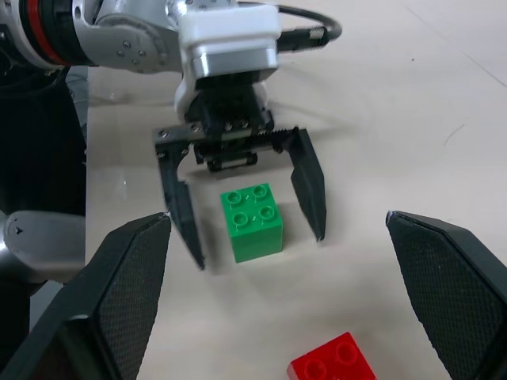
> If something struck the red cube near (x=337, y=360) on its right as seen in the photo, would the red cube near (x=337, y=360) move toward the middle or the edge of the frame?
the middle
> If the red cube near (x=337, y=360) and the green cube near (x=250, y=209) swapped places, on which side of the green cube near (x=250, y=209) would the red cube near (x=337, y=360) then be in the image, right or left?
left
